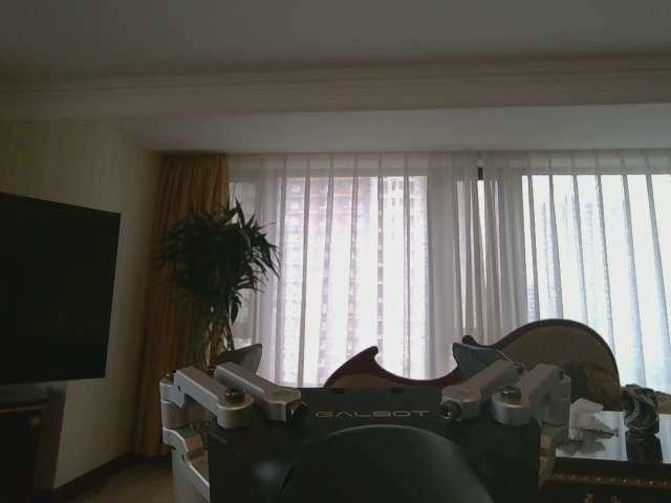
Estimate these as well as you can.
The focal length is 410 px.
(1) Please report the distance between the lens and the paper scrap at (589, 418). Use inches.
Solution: 37.2 in
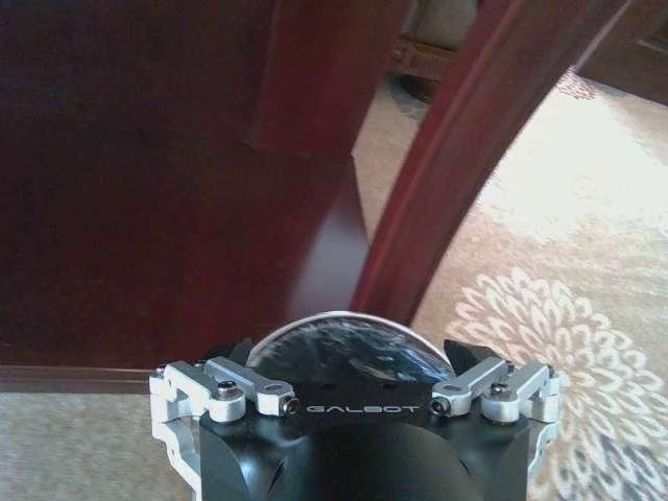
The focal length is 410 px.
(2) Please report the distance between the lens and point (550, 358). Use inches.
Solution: 28.6 in
